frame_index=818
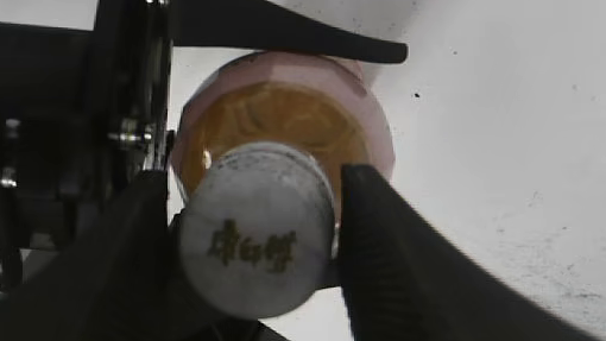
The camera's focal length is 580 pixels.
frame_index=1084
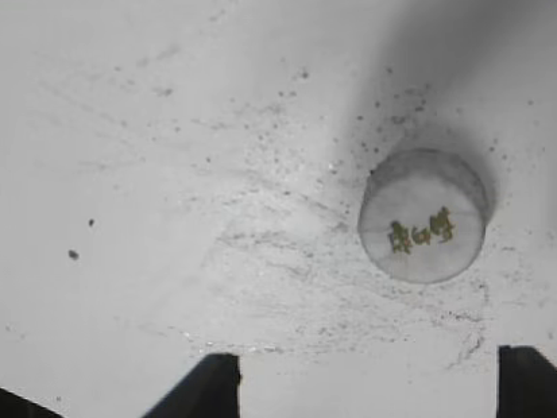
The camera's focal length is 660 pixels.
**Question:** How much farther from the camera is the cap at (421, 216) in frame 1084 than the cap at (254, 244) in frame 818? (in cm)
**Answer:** 3.8

